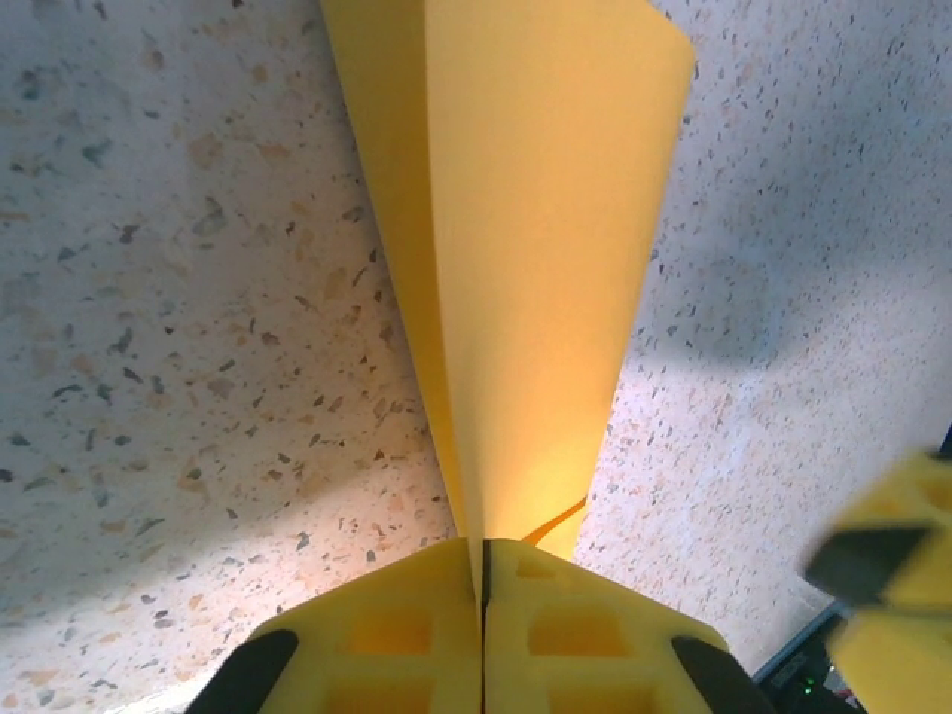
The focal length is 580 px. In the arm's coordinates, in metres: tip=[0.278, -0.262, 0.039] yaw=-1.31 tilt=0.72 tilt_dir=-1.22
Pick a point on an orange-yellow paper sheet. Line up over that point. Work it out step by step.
Orange-yellow paper sheet: pixel (516, 122)
Where the gripper would land: (388, 486)
Gap right in the image ≈ 0.029 m
Gap up in the image ≈ 0.066 m
Image right, in the arm's axes = (cos(yaw), sin(yaw)) = (cos(-1.31), sin(-1.31)) = (0.258, -0.966)
Image up, in the arm's axes = (-sin(yaw), cos(yaw)) = (0.966, 0.258)
Move = gap right × image right + gap up × image up = 0.029 × (0.258, -0.966) + 0.066 × (0.966, 0.258) = (0.071, -0.011) m
New position = tip + move = (0.278, -0.262) + (0.071, -0.011) = (0.349, -0.273) m
Distance to move = √(0.071² + (-0.011)²) = 0.072 m
Lined up already (within 0.02 m)? 0.072 ≥ 0.02, so no
